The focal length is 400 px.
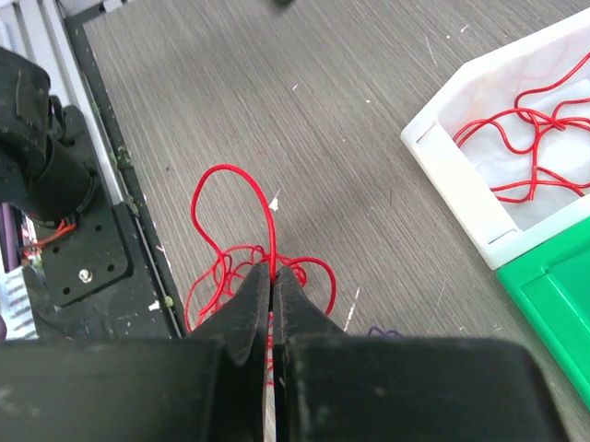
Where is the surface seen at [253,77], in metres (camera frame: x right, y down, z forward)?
(-0.041, -0.139, 0.388)

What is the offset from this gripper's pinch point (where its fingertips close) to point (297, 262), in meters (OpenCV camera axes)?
(0.011, 0.012, 0.159)

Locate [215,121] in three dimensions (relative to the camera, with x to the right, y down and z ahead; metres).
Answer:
(-0.075, -0.094, 0.373)

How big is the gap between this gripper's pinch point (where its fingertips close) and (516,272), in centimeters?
17.8

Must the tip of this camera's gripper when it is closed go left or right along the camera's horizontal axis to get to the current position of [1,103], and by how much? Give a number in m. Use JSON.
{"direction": "left", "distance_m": 0.171}

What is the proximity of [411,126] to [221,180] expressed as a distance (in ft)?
0.529

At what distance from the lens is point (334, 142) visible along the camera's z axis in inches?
13.67

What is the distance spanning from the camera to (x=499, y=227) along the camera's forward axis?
260 millimetres

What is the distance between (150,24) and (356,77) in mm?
243

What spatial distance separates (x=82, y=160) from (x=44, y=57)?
16.9 centimetres

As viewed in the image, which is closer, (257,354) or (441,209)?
(257,354)

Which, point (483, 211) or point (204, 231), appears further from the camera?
point (204, 231)

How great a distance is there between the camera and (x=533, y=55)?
273mm

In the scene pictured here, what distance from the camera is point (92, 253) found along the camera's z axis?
0.324m

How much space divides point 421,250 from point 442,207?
0.039 metres

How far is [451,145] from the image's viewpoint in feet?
0.926

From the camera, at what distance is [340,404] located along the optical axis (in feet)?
0.101

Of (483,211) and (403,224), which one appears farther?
(403,224)

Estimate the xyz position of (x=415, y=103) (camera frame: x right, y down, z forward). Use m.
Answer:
(0.105, -0.102, 0.353)

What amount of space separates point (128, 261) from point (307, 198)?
0.155 meters

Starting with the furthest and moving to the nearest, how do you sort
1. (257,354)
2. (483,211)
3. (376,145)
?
(376,145), (483,211), (257,354)

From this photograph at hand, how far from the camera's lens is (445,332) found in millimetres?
277

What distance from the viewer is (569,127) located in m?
0.323

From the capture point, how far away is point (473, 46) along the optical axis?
1.210 ft

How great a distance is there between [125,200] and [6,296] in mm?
127

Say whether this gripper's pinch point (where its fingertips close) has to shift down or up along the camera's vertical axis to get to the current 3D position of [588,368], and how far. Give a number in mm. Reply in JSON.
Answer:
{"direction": "down", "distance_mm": 63}

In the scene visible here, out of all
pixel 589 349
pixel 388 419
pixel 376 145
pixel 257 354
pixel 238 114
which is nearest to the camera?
pixel 388 419
